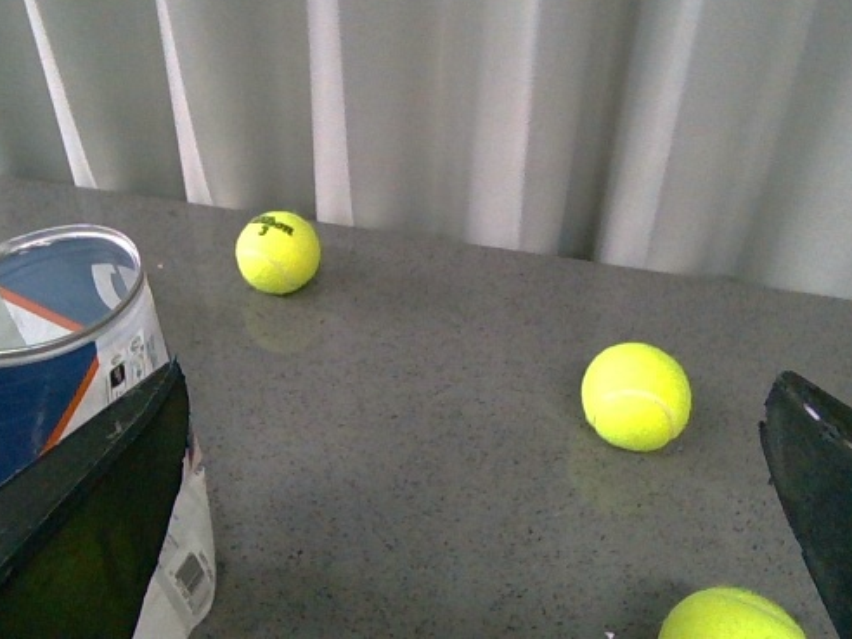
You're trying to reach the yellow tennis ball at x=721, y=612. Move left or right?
Right.
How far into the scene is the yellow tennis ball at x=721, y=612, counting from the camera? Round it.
30 cm.
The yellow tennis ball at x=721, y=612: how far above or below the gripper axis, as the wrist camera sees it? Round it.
Down 22 cm.
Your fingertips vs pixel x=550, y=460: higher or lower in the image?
Higher.
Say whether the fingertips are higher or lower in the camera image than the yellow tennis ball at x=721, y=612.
Higher.
